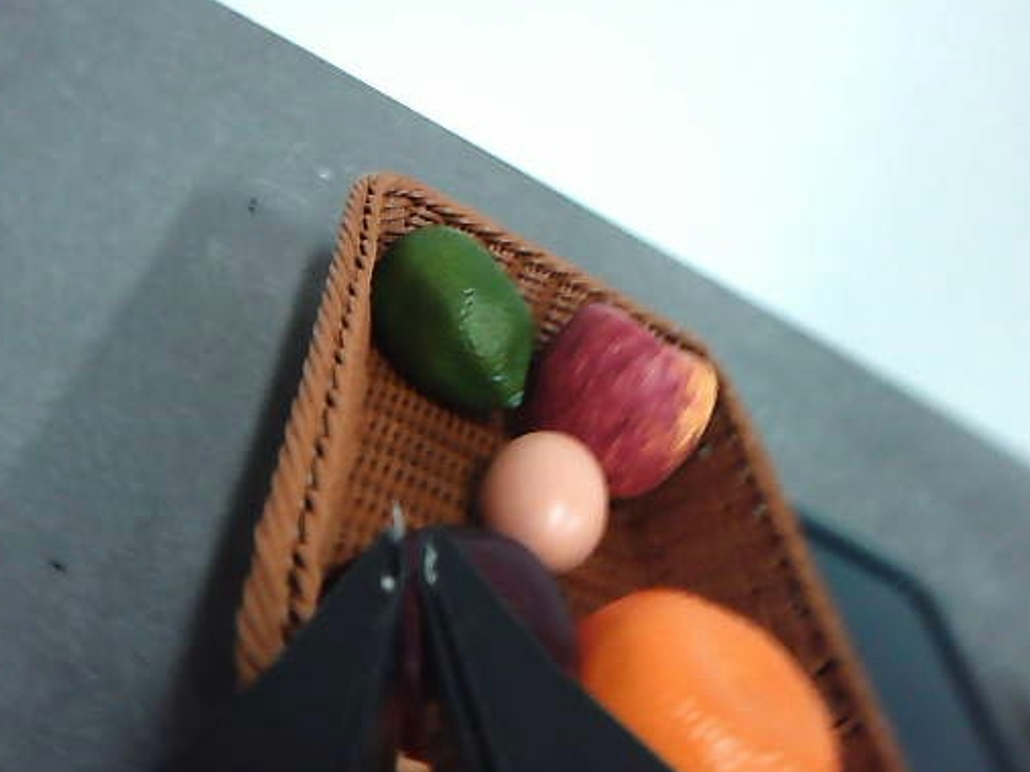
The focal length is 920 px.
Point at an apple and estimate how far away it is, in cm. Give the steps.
Location: (622, 395)
Edge pixels: (541, 358), (694, 450)
Span in the image = √((694 - 541)² + (450 - 358)²) = 179 px
True span ≈ 7.0 cm
Depth = focal length · true span / span in the image = 920 · 7.0 / 179 = 36.0 cm
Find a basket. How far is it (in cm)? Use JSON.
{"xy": [332, 460], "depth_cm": 23.2}
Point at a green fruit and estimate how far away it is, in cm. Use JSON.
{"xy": [452, 319], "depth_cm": 35.9}
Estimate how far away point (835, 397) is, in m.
0.71
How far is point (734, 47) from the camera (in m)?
0.68
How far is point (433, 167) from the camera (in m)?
0.64
